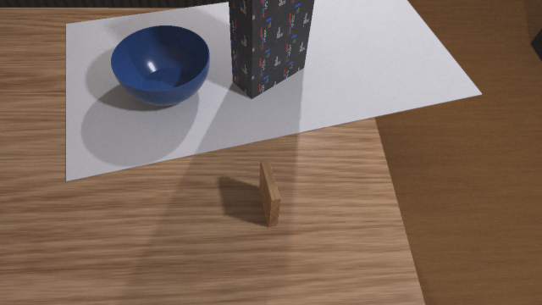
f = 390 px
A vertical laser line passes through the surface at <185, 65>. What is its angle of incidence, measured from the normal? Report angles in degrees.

Around 43 degrees

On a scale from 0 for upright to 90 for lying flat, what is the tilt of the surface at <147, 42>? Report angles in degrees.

Around 17 degrees

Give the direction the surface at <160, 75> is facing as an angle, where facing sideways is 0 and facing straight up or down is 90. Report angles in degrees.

Around 90 degrees

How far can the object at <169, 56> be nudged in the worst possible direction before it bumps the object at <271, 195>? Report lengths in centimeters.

Around 17.4 centimetres

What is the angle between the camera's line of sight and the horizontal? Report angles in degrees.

Around 55 degrees

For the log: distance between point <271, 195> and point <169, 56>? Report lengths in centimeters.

Around 34.8 centimetres

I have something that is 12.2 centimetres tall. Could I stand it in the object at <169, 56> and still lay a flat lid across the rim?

Nope

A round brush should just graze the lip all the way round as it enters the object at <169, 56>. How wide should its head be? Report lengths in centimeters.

Around 14.4 centimetres

